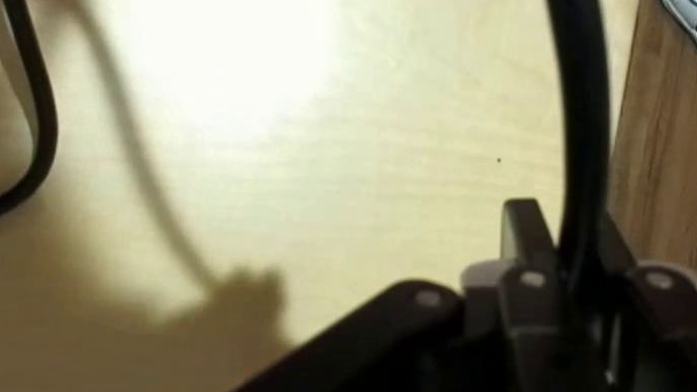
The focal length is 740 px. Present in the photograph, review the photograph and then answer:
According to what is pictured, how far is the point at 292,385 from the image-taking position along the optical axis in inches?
4.03

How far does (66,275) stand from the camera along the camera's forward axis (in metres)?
0.36

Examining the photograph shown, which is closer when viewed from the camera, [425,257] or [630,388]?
[630,388]

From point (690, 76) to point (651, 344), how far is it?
1.59m

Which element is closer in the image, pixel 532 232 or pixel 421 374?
pixel 421 374

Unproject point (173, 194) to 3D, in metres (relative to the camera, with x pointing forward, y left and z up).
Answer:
(0.367, 0.083, 0.001)

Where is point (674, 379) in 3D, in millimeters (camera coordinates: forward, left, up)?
(102, -47, -26)

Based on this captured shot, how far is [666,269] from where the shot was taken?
130mm

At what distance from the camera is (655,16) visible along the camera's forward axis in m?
1.47

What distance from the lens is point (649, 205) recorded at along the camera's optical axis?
1.54 m

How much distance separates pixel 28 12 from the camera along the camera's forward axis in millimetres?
333

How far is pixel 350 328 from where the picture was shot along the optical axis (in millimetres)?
115

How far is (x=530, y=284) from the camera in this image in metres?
0.13

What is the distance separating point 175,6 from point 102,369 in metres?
0.17

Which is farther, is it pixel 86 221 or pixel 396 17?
pixel 396 17

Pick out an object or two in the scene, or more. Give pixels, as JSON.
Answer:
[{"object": "cable", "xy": [568, 38]}]

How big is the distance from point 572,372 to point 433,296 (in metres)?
0.03

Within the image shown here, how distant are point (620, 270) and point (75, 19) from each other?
0.935ft
